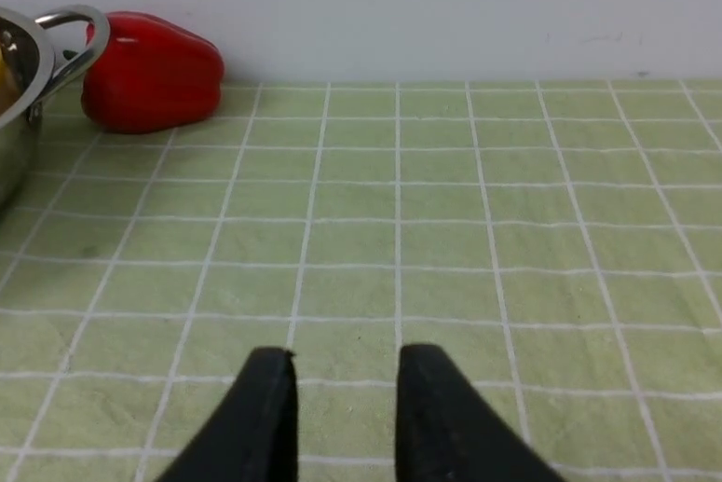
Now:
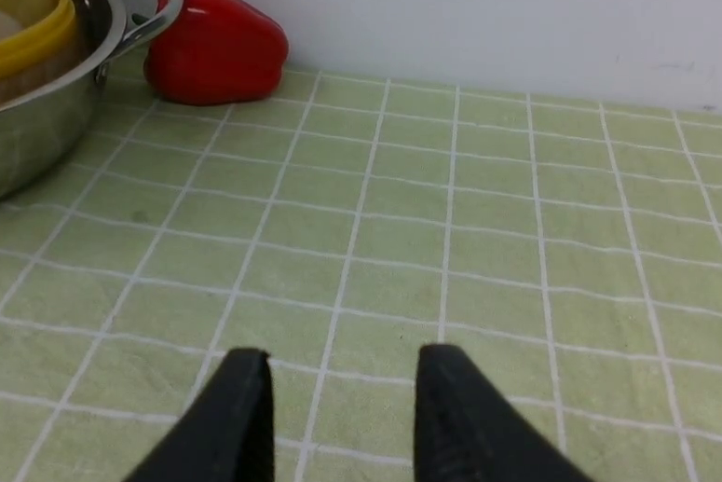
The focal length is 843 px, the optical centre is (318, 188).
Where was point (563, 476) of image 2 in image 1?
on the gripper
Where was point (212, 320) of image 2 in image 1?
[170, 346]
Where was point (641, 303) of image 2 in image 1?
[590, 273]
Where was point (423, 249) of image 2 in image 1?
[374, 248]
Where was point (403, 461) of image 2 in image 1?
[373, 460]
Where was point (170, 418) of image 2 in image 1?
[136, 447]
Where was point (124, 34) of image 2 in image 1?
[53, 71]
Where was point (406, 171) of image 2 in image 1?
[352, 172]
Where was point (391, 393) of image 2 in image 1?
[353, 395]
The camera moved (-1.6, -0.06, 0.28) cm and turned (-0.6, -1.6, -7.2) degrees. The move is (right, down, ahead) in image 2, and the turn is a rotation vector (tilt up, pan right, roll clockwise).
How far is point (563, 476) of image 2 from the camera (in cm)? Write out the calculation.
Match in image 1: it moves with the camera, so can't triangulate
Depth ≈ 8.2 cm
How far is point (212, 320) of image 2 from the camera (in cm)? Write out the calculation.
Match in image 1: (170, 346)
Lens distortion: small
With the camera's turn undone = (170, 346) rotated by (0.6, 1.6, 7.2) degrees = (176, 318)
Disparity in x = 176 - 212 = -36 px
Pixels from centre = 176 - 318 = -142 px
Depth = (focal length × move right - pixels from centre × move ahead) / disparity = (843 × (-1.6) - (-142) × 0.28) / (-36) = (-1348.8 - (-39.76)) / (-36) = -1309.04 / (-36) = 36.4 cm
